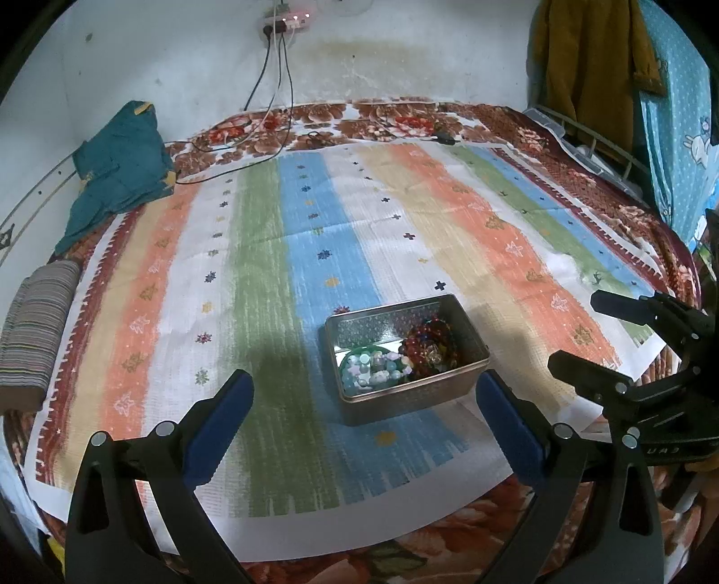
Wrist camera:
Q: Which one is closer up, the spot at pixel (436, 120) or the open metal tin at (468, 337)? Tell me briefly.
A: The open metal tin at (468, 337) is the nearer one.
Q: Work out how far the spot at pixel (292, 351) is from the camera's viewpoint. Round it. Tell me briefly.
A: Somewhere near 12 in.
Q: Compute the depth of the spot at pixel (454, 120) in camera coordinates. Round it. Tell me briefly.
A: Its depth is about 34 in.
Q: Is it the spot at pixel (360, 487) or the spot at pixel (312, 250) that's farther from the camera? Tell me briefly.
A: Farther: the spot at pixel (312, 250)
